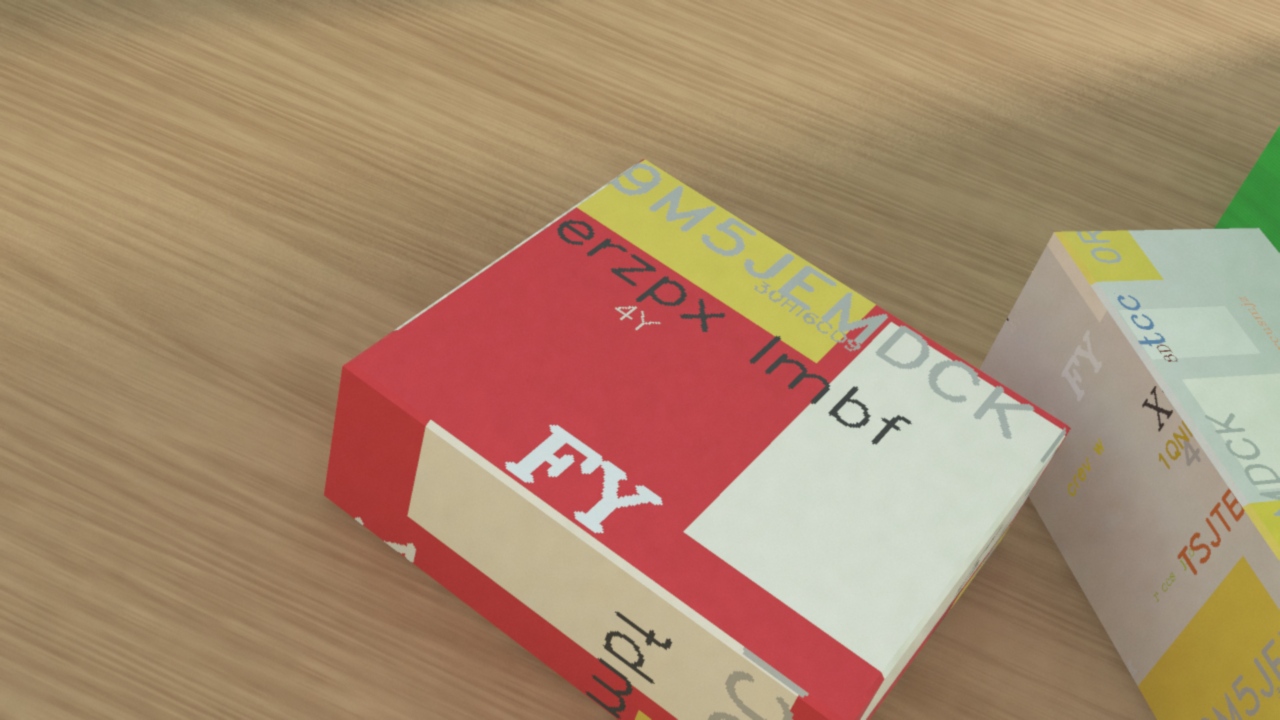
In this picture, how far from the camera is the box at (685,462)?
21.7 cm.
Depth reading at the spot at (1223,439)?
23.1 cm.
From this vantage point, how far off is the spot at (827,650)?
19.9 cm.
Depth check: which is nearer the camera, the spot at (1273,488) or the spot at (729,144)?
The spot at (1273,488).
Give me the depth of the spot at (409,516).
22.5 cm.
